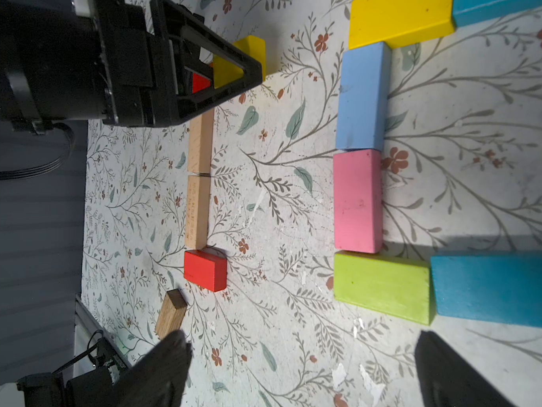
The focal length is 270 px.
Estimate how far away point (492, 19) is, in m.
0.140
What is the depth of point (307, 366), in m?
0.212
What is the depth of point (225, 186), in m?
0.281
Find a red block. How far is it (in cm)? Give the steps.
Location: (204, 265)
Opposite edges: (200, 286), (210, 253)
Size in pixels = √((210 - 200)² + (286 - 253)²) = 34 px
Actual size ≈ 3.5 cm
Depth = focal length × actual size / size in pixels = 270 × 3.5 / 34 = 27.8 cm
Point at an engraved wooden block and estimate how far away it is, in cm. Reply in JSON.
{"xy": [199, 183], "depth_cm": 28.7}
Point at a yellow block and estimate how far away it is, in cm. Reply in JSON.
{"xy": [403, 15], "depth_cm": 15.4}
